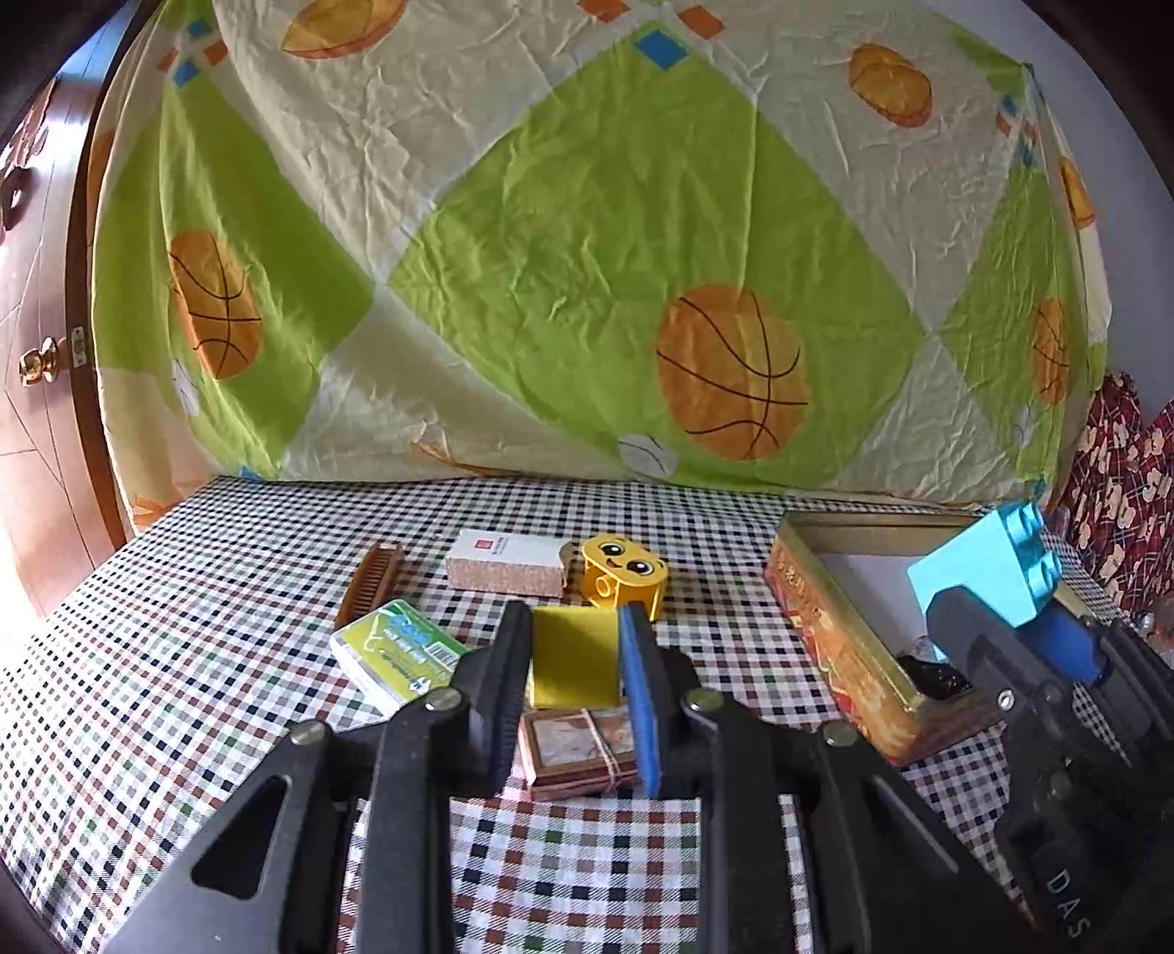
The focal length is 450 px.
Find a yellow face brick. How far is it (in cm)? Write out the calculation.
Location: (624, 577)
Opposite edges: (583, 564), (667, 585)
Size in the image = sqrt((667 - 583)^2 + (585 - 564)^2) = 87 px
True size ≈ 5.6 cm
Depth = focal length * true size / size in the image = 450 * 5.6 / 87 = 29.0 cm
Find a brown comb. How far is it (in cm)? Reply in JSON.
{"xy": [371, 584], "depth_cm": 27.0}
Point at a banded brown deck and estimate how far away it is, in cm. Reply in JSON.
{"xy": [580, 749], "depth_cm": 17.1}
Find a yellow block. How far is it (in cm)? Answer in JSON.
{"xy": [577, 654], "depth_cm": 12.5}
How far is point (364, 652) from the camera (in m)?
0.201
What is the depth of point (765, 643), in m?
0.257
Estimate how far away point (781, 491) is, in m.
0.448
